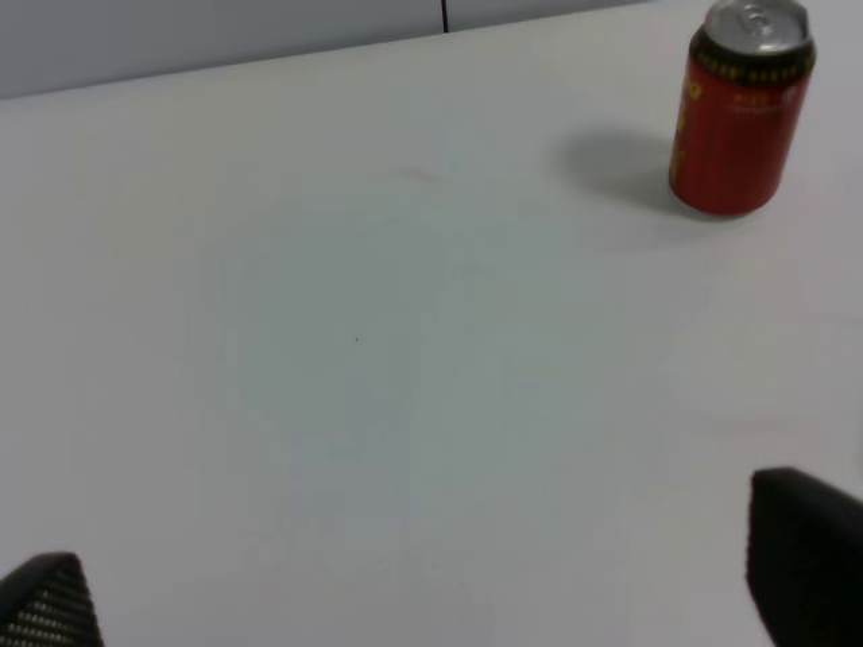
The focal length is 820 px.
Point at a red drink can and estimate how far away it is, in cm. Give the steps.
Pixel: (740, 108)
Edge pixels: (682, 95), (799, 115)
Apparent span = sqrt((799 - 682)^2 + (115 - 95)^2) = 119 px
Actual span: about 5.8 cm
Depth = focal length * actual span / apparent span = 820 * 5.8 / 119 = 40.0 cm
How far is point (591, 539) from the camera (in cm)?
36.2
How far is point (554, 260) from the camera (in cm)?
45.7
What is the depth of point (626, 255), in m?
0.455
